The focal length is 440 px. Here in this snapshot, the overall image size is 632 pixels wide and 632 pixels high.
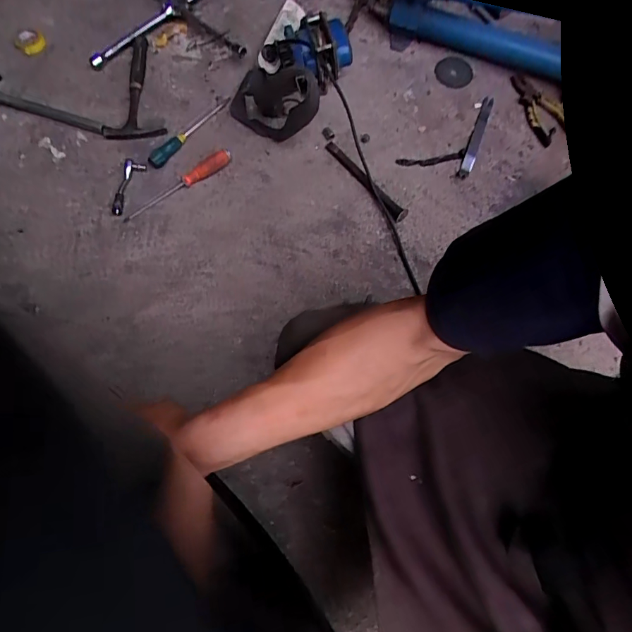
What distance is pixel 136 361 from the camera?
836 mm

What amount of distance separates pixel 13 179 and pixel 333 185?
0.677 meters

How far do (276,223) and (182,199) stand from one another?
0.672 ft

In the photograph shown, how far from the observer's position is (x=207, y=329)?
85.1 centimetres

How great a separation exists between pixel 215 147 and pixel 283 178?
0.158 m

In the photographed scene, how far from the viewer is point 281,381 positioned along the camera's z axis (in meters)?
0.399

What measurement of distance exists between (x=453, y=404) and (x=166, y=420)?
0.278 meters

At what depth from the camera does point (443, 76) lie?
99.0 centimetres

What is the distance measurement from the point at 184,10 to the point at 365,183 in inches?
21.32

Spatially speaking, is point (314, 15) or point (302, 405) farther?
point (314, 15)

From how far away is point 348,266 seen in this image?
89.4 centimetres

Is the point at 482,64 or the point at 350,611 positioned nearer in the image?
the point at 350,611

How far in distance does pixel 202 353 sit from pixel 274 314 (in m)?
0.155

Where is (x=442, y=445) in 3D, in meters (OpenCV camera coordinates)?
(0.119, 0.122, 0.411)

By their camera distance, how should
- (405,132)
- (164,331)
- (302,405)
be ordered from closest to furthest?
(302,405)
(164,331)
(405,132)

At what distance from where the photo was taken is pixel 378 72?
100.2cm

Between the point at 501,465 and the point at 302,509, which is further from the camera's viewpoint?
the point at 302,509

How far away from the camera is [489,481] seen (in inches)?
16.54

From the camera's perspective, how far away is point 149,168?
3.049 feet

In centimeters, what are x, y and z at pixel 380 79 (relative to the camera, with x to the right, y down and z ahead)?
(14.6, -53.5, 98.7)

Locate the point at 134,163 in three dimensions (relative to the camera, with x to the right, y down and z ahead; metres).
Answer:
(-0.395, -0.331, 0.950)

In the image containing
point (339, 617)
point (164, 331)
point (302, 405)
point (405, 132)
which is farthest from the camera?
point (405, 132)

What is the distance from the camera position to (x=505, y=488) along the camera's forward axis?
0.421 meters
